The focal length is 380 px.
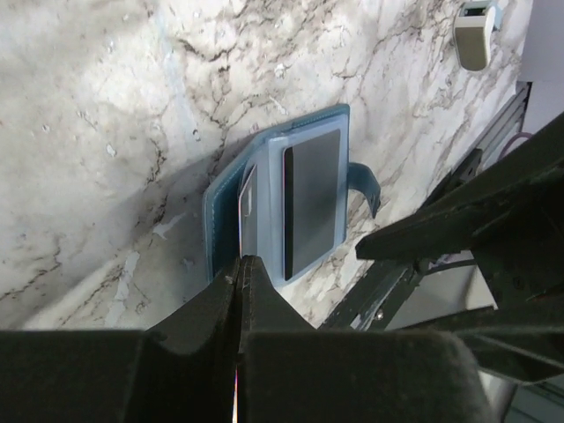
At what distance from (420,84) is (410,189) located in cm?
10.3

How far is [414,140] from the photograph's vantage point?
365mm

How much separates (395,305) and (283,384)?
0.456 m

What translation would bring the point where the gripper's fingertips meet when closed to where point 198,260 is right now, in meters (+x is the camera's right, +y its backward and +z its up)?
(-0.027, -0.045, -0.005)

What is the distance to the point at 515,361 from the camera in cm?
18.8

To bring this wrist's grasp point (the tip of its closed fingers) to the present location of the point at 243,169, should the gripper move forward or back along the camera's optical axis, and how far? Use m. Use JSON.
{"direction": "forward", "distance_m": 0.033}

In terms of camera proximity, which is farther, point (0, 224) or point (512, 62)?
point (512, 62)

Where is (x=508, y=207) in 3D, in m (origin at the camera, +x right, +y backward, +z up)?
(0.110, -0.191, 0.002)

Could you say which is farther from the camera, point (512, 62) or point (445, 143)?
point (512, 62)

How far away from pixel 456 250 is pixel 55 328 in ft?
0.667

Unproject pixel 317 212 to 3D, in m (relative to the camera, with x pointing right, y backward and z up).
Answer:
(0.022, -0.243, -0.001)

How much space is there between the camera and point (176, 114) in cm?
15.8

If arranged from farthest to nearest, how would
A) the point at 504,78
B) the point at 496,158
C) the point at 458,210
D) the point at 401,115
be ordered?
the point at 496,158, the point at 504,78, the point at 401,115, the point at 458,210

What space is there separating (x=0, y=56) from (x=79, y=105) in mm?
26

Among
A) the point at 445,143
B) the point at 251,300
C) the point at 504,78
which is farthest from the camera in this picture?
the point at 504,78

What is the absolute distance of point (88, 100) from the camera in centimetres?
12.9

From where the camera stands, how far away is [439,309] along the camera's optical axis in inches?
25.67

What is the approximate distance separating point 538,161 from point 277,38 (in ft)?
0.439

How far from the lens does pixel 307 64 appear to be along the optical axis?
21.4 centimetres

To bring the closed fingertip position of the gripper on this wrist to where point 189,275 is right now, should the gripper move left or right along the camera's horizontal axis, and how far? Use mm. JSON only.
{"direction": "left", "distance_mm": 31}

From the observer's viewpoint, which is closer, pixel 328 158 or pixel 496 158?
pixel 328 158

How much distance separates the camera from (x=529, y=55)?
0.620 metres

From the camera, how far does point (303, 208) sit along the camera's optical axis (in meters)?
0.230

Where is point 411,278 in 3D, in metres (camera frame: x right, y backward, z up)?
(0.156, -0.471, -0.081)

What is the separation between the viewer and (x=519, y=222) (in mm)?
203

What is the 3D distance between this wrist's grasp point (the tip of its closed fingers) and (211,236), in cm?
2.9

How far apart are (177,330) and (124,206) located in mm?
91
